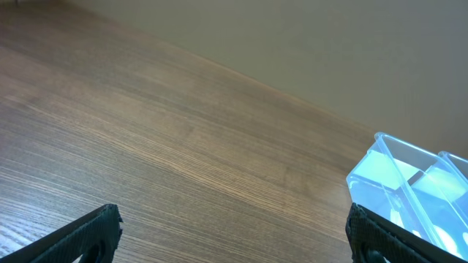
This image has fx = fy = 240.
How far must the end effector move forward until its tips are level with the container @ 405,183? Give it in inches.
6.1

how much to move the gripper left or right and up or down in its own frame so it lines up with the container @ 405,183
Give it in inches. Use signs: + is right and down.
(+8.1, +4.2)

